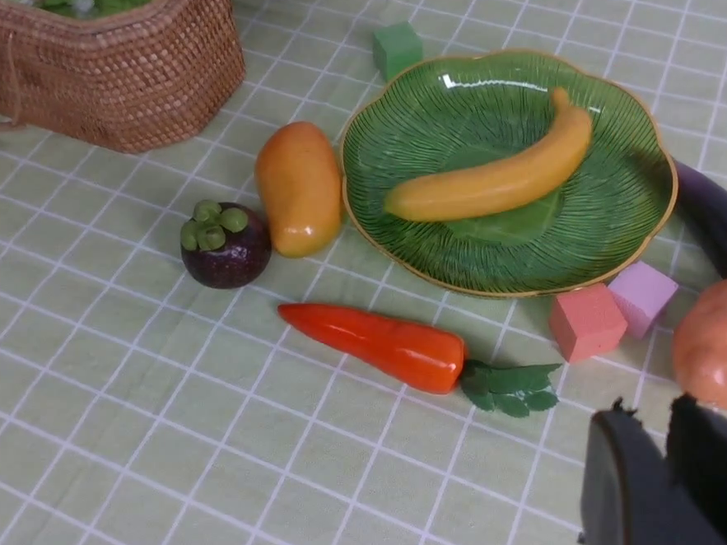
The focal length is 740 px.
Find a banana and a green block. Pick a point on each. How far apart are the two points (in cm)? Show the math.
Banana: at (477, 191), depth ≈ 53.7 cm
Green block: at (396, 41), depth ≈ 66.6 cm
Gap in the image plane ≈ 15.8 cm
Depth gap = 66.6 - 53.7 = 12.9 cm
Total distance = √(gap in the image plane² + depth gap²) = √(15.8² + 12.9²) = 20.4 cm
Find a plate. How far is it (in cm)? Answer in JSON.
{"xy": [459, 113], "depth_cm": 63.9}
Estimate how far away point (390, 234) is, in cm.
57.3
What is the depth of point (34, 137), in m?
0.668
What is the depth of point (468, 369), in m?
0.482
